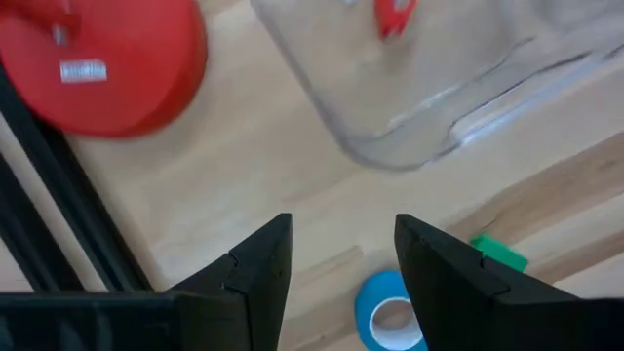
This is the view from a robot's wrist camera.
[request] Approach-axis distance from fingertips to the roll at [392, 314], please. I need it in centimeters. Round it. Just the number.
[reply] 11
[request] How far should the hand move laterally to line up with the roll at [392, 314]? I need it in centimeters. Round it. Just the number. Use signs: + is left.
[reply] -5
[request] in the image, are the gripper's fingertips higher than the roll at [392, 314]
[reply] yes
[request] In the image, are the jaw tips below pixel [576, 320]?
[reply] no
